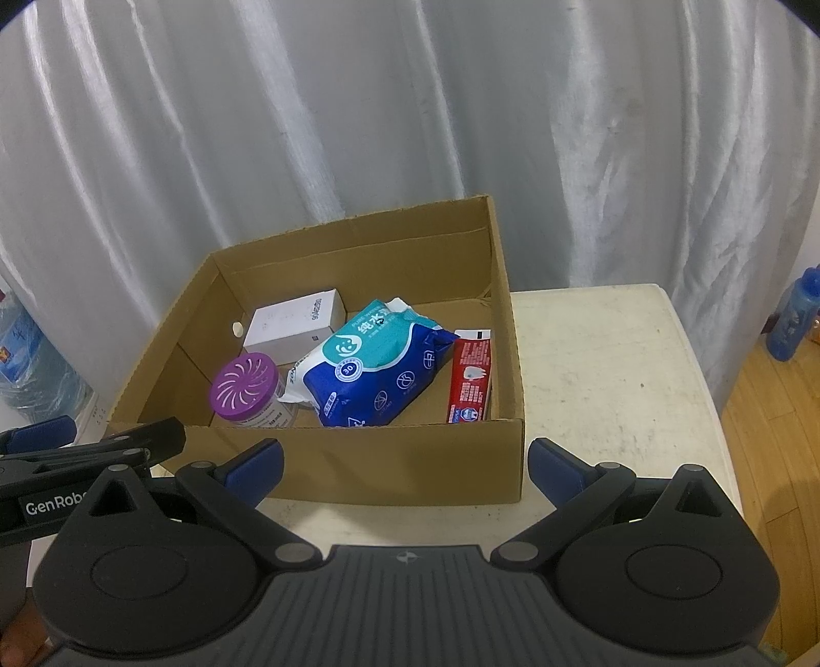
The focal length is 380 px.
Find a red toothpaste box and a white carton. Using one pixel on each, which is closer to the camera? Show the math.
Red toothpaste box: at (472, 383), depth ≈ 28.7 cm
White carton: at (295, 324), depth ≈ 36.0 cm
Comparison: 28.7 < 36.0
Answer: red toothpaste box
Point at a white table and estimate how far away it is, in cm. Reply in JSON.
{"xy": [610, 370], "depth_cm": 28.3}
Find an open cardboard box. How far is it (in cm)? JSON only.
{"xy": [395, 475], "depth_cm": 21.6}
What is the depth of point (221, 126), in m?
0.364
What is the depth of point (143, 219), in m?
0.442
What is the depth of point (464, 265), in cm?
35.4
